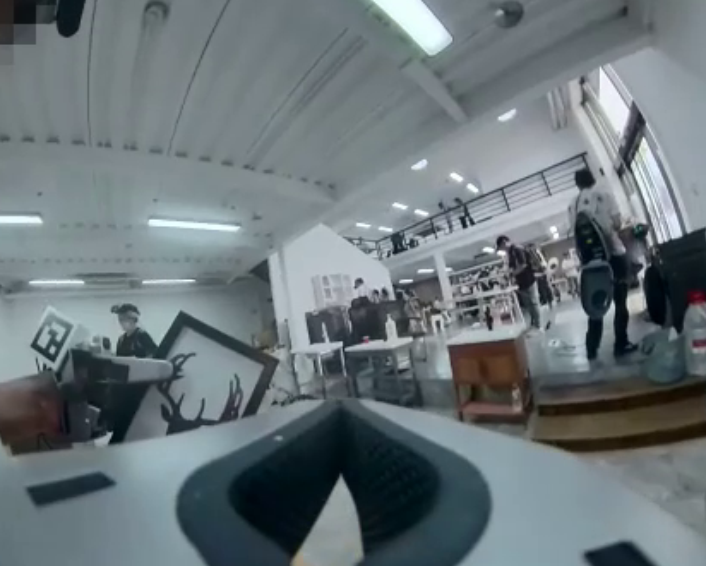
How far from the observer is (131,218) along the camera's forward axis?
268.5 cm

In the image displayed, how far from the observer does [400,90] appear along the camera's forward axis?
185.4cm

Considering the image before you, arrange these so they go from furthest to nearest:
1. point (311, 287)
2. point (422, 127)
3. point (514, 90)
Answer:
point (311, 287) → point (422, 127) → point (514, 90)

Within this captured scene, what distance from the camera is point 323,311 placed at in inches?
162.64

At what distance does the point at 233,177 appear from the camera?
2.39 metres

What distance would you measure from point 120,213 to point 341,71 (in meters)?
3.12

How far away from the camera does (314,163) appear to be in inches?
107.52

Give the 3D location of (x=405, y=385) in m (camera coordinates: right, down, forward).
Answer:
(0.604, 1.174, 2.841)

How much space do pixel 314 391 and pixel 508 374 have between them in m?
2.61

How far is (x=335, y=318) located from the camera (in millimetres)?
4198

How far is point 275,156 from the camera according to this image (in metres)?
2.44

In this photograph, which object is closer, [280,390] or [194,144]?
[194,144]

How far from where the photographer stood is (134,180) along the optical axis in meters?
2.07

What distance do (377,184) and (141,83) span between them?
253.6cm

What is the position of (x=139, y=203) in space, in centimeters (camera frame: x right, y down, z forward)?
(-258.6, -94.7, 246.5)

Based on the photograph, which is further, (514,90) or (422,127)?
(422,127)

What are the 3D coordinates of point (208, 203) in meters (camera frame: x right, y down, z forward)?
(-1.874, -1.025, 2.950)

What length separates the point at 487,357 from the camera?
1893 millimetres

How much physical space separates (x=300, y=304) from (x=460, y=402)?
3.19 metres

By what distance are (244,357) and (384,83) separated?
228.7 cm

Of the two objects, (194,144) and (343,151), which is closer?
(194,144)

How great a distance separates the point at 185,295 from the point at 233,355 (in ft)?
16.67

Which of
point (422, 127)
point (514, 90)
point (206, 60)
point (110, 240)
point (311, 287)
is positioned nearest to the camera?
point (206, 60)
